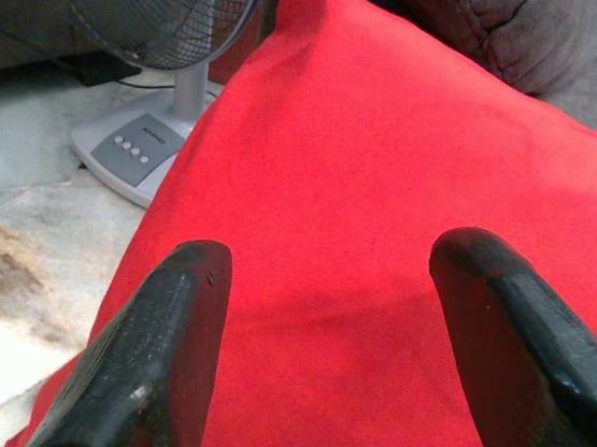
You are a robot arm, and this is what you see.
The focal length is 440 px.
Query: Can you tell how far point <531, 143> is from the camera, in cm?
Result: Depth: 19.9 cm.
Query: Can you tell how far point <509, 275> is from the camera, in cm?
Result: Depth: 7.3 cm.
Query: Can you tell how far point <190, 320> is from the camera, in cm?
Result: Depth: 6.6 cm.
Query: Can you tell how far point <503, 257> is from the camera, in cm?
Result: Depth: 8.0 cm.
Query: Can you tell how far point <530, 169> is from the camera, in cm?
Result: Depth: 19.4 cm.
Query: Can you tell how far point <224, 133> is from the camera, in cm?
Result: Depth: 26.1 cm.
